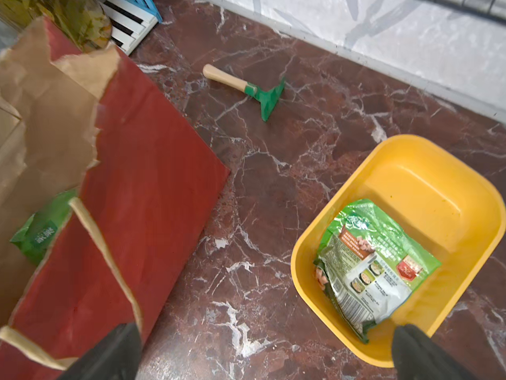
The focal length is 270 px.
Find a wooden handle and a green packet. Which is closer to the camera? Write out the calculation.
Wooden handle: pixel (212, 73), depth ≈ 48.4 cm
Green packet: pixel (374, 264), depth ≈ 35.5 cm
Comparison: 35.5 < 48.4
Closer to the camera: green packet
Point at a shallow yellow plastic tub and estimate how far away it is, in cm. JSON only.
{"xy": [444, 203], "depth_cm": 37.4}
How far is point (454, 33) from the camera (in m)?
0.381
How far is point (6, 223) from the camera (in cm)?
28.2
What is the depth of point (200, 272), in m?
0.404
